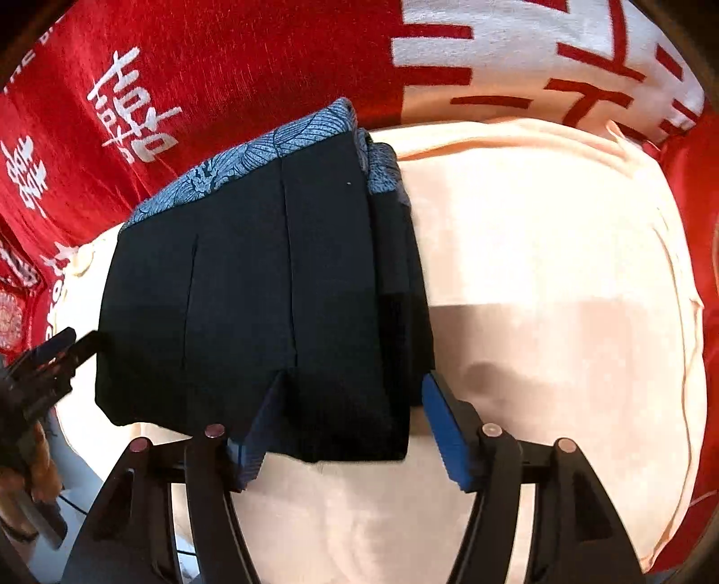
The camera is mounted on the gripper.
Query: Distance of pixel (x=403, y=116) from the lens? (in inches) A rough figure will do. Answer in JSON.
Result: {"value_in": 8}
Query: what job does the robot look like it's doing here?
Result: folding or handling a garment
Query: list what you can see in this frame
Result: dark folded garment, cream padded surface, red patterned fabric, black grippers
Query: Camera-to-pants at (x=330, y=292) range? (in inches) A rough figure will do. Answer in JSON.
Result: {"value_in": 5}
Query: As seen in the photo, which lies farther from the camera: pixel (x=196, y=179) or pixel (x=230, y=299)? Answer in JSON.
Result: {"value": "pixel (x=196, y=179)"}
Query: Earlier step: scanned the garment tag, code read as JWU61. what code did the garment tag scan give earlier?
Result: The garment tag scan gave JWU61.
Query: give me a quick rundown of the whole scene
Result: A dark folded garment with a blue patterned band lies on a cream padded surface. Red fabric with white Chinese characters surrounds the back and sides. Black gripper fingers with blue pads reach in from the bottom, and another black gripper is at the left edge.
